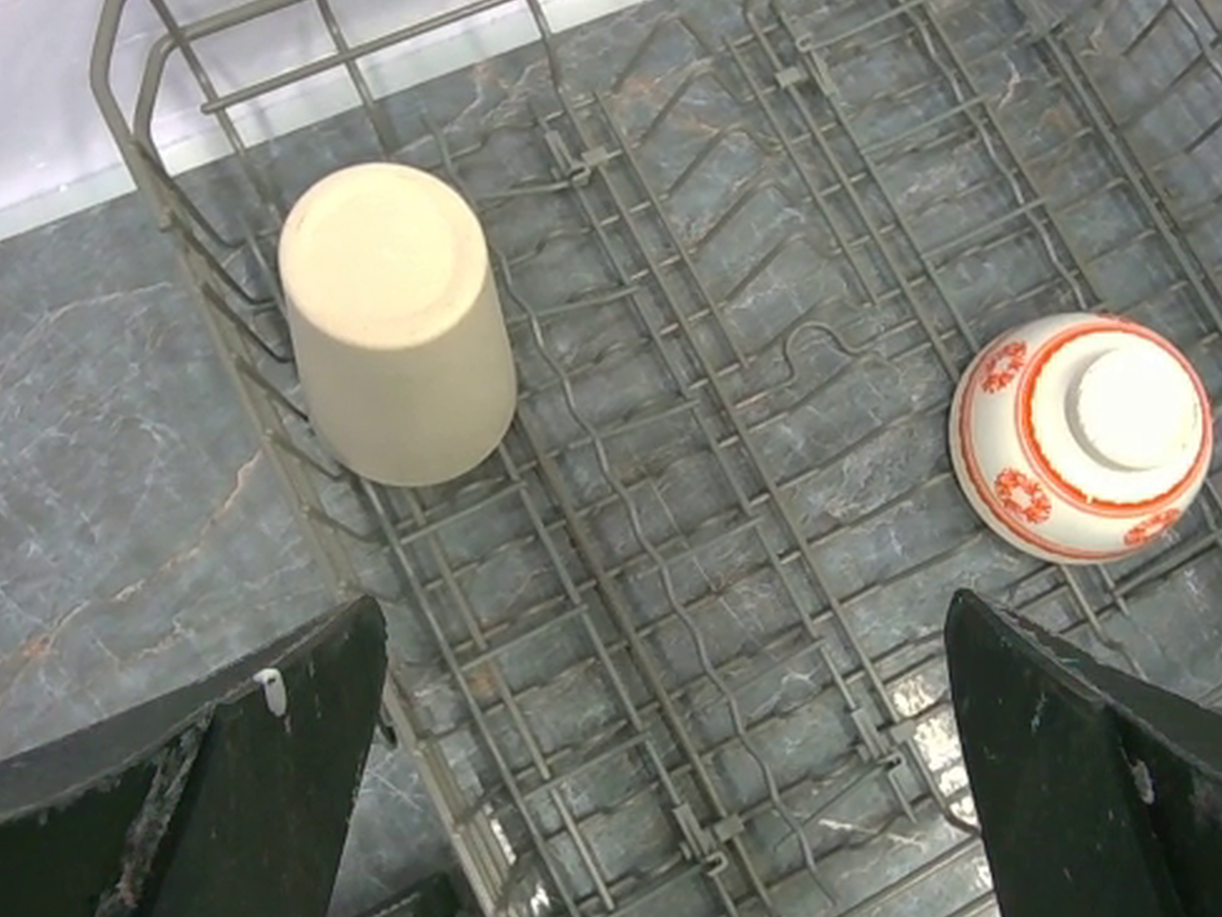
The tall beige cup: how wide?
Around 6.6 centimeters across.
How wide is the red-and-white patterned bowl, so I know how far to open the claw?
About 10.3 centimeters, judging by the image.
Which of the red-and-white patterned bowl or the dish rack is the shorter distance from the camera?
The red-and-white patterned bowl is nearer the lens.
